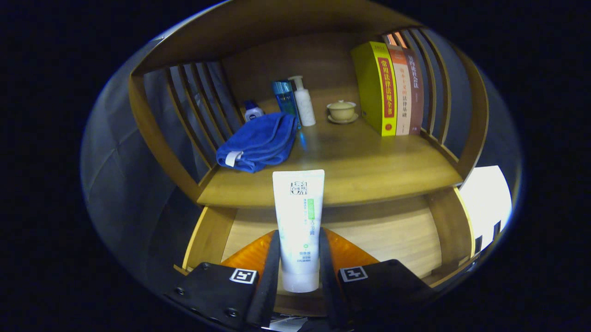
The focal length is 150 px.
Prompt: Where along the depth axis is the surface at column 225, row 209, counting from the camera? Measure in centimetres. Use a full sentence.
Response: From the lens, the surface at column 225, row 209 is about 36.0 centimetres away.

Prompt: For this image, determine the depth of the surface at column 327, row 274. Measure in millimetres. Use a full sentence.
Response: In this image, the depth of the surface at column 327, row 274 is roughly 67 millimetres.

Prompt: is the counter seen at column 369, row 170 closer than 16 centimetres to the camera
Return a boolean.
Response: false

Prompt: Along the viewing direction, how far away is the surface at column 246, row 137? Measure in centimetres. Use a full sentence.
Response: The range from the camera to the surface at column 246, row 137 is 33.7 centimetres.

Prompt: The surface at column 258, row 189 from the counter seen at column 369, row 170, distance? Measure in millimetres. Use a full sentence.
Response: The real-world distance between the surface at column 258, row 189 and the counter seen at column 369, row 170 is approximately 205 millimetres.

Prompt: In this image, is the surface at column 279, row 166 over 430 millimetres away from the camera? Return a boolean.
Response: false

